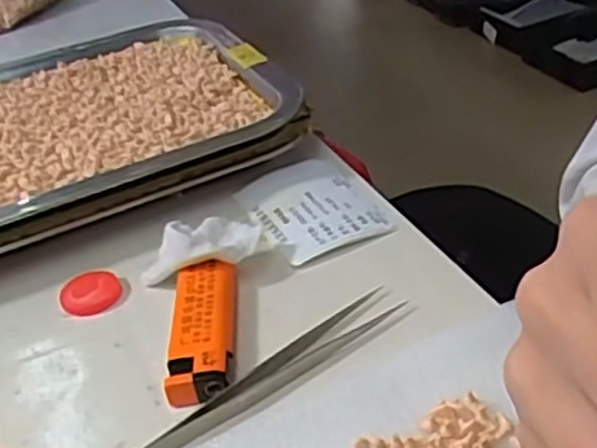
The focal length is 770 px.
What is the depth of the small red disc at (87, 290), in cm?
33.6
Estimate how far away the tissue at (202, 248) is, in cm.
33.4
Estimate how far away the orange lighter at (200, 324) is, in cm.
30.3
